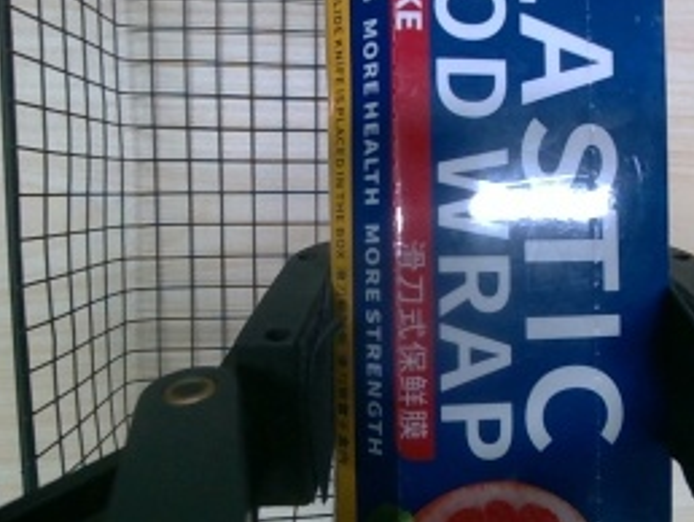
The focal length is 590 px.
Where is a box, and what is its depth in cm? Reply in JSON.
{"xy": [498, 170], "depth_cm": 8.1}
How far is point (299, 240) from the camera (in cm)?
24.6
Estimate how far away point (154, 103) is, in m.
0.233
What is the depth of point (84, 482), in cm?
6.4
